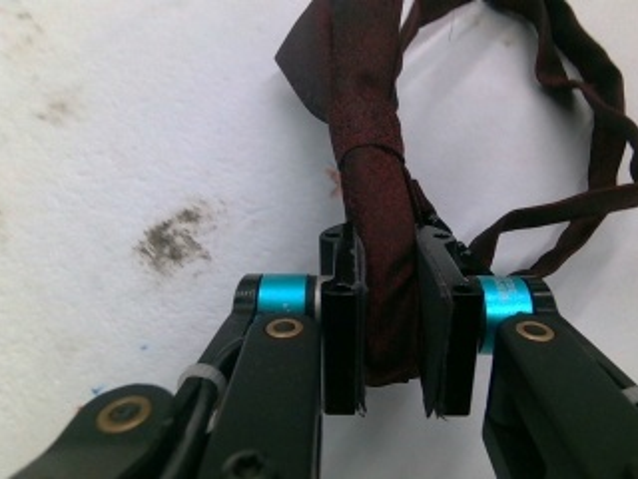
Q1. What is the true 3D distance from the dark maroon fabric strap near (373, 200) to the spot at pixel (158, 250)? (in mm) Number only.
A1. 81

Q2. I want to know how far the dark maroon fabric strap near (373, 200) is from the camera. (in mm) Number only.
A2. 94

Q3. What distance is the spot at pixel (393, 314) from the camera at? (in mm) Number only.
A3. 91

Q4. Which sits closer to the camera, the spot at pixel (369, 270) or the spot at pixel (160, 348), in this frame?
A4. spot at pixel (369, 270)

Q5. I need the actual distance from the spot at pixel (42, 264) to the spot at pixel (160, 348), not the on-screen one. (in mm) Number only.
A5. 50

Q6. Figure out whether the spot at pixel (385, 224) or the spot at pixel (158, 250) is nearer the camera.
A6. spot at pixel (385, 224)

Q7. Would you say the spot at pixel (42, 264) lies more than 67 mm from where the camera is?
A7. yes

